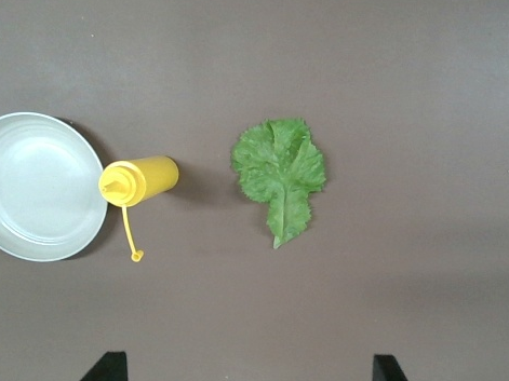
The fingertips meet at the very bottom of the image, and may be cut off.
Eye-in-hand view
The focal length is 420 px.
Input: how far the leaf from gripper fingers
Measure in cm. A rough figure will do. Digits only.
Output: 40
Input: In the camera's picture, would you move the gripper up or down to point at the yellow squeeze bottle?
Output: up
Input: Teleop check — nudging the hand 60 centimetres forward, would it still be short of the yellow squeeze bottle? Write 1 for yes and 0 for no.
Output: 0
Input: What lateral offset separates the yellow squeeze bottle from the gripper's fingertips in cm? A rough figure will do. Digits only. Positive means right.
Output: -14
